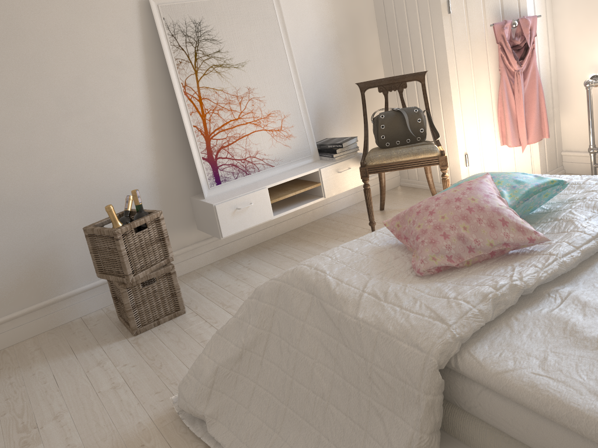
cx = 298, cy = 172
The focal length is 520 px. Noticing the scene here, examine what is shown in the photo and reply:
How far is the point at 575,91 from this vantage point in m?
3.43

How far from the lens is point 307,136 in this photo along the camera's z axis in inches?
134

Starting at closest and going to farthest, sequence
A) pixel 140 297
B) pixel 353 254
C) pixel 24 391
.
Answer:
pixel 353 254 → pixel 24 391 → pixel 140 297

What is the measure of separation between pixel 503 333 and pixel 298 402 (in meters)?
0.62

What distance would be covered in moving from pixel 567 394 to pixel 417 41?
2.97 metres

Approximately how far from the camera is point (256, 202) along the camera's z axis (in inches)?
117

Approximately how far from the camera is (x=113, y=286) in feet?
8.50

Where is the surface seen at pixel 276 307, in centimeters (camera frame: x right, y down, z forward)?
(-7, 43, 163)

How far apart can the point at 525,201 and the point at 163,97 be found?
208cm

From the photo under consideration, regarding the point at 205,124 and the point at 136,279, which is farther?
the point at 205,124

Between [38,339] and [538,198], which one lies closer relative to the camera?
[538,198]

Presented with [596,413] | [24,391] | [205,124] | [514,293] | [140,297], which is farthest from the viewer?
[205,124]

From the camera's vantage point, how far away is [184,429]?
1.76 metres

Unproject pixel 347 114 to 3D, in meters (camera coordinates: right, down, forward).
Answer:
(0.35, -0.42, 3.74)

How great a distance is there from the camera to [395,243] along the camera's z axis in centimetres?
168

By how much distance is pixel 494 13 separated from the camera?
3287mm

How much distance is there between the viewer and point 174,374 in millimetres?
2086

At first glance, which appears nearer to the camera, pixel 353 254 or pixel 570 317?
pixel 570 317

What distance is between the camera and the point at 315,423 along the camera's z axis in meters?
1.37

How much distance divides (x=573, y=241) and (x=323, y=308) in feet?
2.28

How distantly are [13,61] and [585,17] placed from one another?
10.9 ft

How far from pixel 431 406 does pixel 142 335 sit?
5.75 ft

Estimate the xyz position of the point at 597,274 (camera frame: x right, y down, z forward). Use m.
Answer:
(0.76, 0.26, 1.30)
